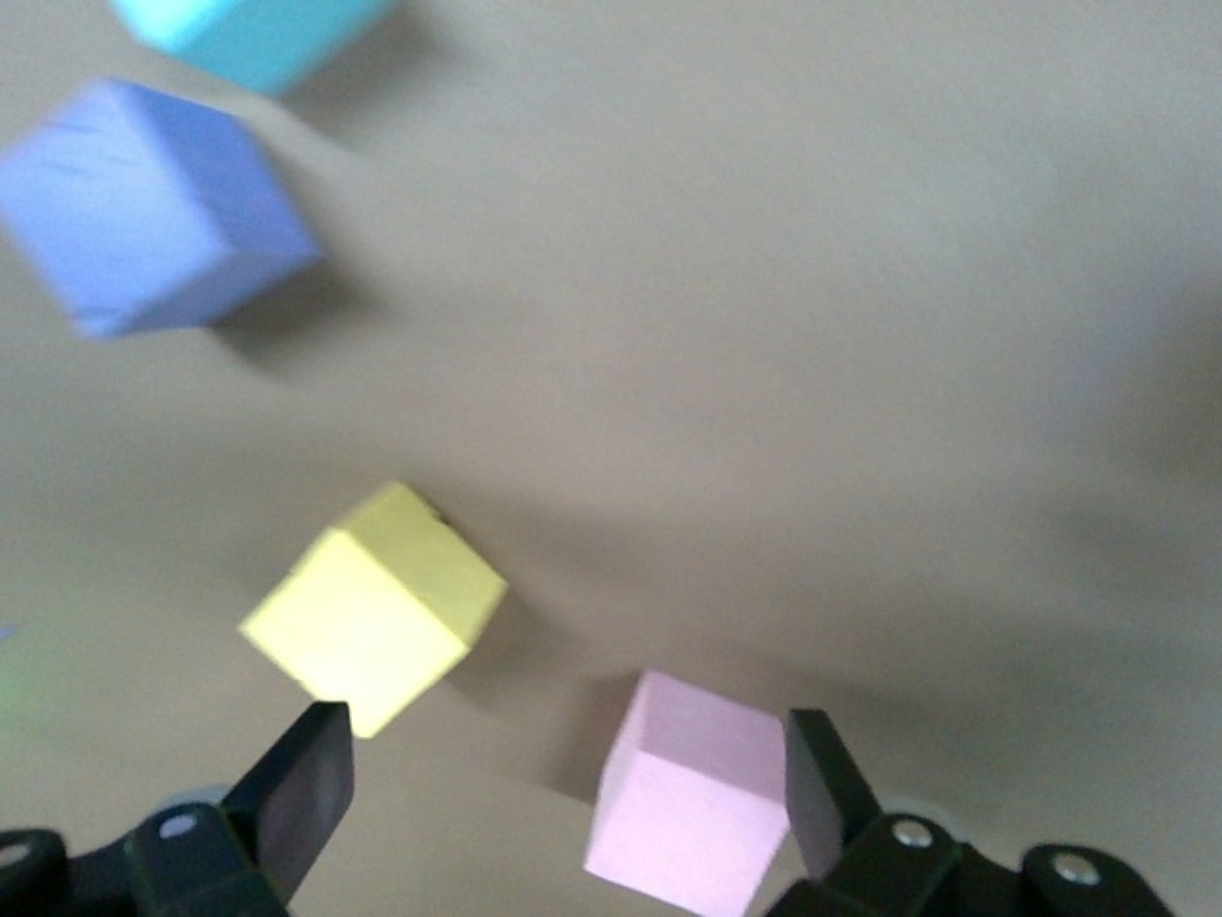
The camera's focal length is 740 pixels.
Put a dot at the midpoint of the pink block at 692,801 and the yellow block at 373,610: is the pink block at 692,801 to the dot's right or left?
Answer:
right
From the viewpoint of someone standing in front of the camera but facing toward the lens, on which side, left or right, does the pink block at 692,801 sit relative to the yellow block at 373,610?
Answer:
left
